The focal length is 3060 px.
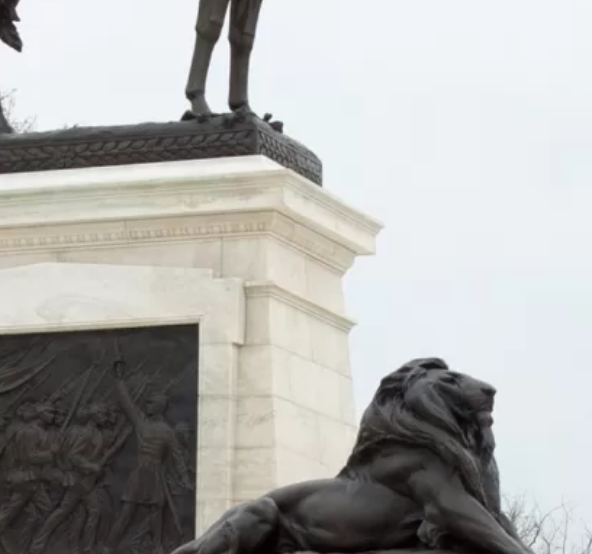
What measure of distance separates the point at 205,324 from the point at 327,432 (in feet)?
4.71

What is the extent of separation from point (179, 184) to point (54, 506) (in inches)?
92.3

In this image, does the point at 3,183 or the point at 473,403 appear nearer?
the point at 473,403

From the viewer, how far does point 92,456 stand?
20447mm

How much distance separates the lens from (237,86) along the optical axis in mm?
22103

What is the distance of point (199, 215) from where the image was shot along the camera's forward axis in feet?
68.3

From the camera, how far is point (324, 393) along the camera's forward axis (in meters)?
21.6

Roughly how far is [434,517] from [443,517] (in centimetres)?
5

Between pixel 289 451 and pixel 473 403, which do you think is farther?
pixel 289 451

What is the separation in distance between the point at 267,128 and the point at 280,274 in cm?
129

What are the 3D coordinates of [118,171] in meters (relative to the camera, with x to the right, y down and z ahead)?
(-1.23, -0.73, 21.22)

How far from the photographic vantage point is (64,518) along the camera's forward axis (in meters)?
20.6

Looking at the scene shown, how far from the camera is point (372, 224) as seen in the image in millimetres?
22415

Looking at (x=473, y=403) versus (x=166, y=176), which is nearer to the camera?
(x=473, y=403)

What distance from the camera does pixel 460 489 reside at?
637 inches

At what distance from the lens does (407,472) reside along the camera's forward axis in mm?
16350

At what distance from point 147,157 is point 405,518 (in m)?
5.78

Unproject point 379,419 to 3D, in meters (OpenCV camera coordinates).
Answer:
(0.45, 0.77, 16.51)

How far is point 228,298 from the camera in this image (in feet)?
67.3

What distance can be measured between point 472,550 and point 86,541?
5.12m

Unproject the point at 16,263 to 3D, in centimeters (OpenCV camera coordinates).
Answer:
(-194, -10, 2126)
